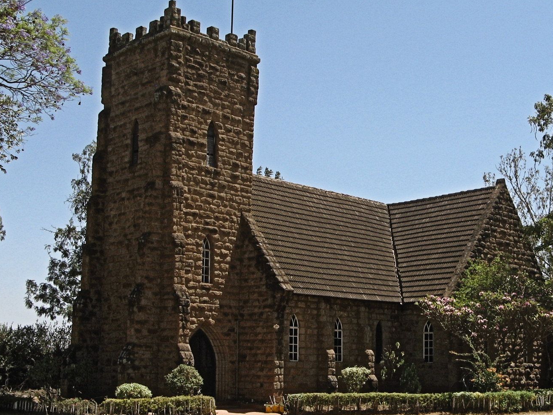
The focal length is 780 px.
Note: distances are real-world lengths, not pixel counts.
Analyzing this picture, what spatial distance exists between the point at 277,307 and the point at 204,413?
5138 millimetres

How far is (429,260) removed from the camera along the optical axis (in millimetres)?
35009

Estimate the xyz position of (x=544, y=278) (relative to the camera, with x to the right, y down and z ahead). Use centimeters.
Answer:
(1317, 351, 3760)

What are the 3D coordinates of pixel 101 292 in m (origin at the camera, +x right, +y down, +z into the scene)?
(-6.70, 3.23, 30.19)

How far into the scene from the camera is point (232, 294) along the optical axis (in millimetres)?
30075

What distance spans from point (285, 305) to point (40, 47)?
12.2m

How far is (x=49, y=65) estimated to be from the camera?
23.8 m

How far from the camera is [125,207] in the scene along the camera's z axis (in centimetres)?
2986

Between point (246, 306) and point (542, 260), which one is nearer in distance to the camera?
point (246, 306)

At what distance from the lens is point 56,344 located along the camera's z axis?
39922mm

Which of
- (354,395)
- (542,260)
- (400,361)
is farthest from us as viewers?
(542,260)

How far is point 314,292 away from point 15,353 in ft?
52.2

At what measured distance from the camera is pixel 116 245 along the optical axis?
29.9 m

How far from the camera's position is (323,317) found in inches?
1206

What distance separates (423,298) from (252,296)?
727 centimetres

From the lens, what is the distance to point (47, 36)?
23.5 meters

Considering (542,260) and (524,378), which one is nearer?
(524,378)

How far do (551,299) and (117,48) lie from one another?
825 inches

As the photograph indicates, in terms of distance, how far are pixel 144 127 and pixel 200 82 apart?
9.12ft

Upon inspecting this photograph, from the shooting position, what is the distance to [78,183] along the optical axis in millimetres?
45785

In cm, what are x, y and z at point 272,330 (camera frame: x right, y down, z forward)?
(-16, 453, 2869)

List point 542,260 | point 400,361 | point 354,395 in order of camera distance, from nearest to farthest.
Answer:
point 354,395, point 400,361, point 542,260

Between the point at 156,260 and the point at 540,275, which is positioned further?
the point at 540,275
